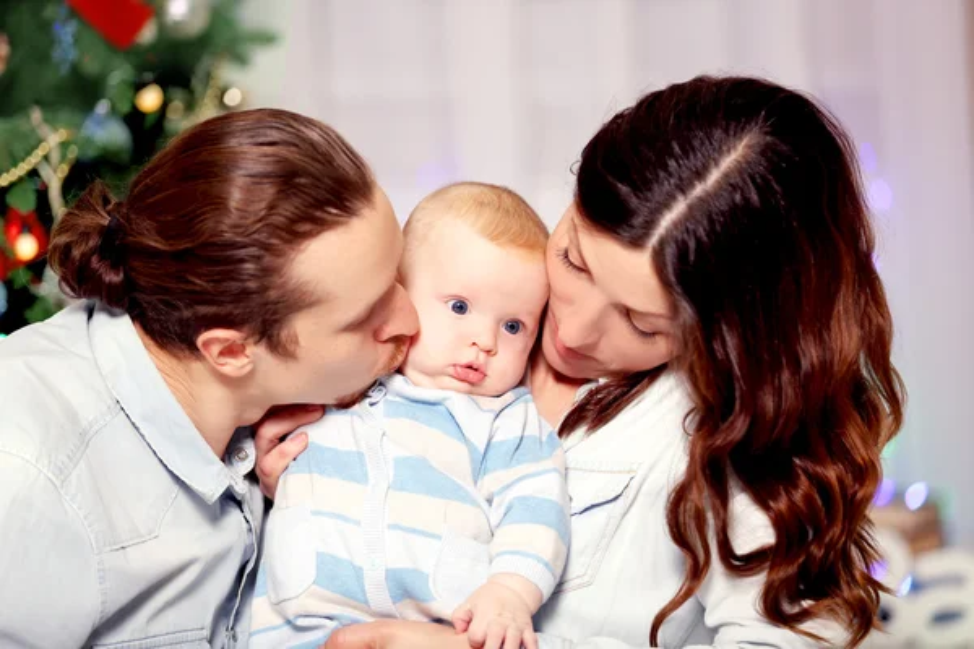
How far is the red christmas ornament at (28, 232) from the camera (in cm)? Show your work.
Endpoints: (27, 211), (27, 263)
Real span ≈ 15.4 cm
Apparent span = 263 - 211 = 52 px
Focal length ≈ 1050 px
Depth = focal length × real span / apparent span = 1050 × 15.4 / 52 = 311.0 cm
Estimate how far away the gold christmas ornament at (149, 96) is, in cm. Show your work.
Endpoints: (149, 83), (149, 114)
Real span ≈ 9.6 cm
Apparent span = 114 - 83 = 31 px
Depth = focal length × real span / apparent span = 1050 × 9.6 / 31 = 325.2 cm
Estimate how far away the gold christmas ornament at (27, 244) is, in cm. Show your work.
Endpoints: (25, 231), (25, 262)
Real span ≈ 9.3 cm
Apparent span = 262 - 231 = 31 px
Depth = focal length × real span / apparent span = 1050 × 9.3 / 31 = 315.0 cm
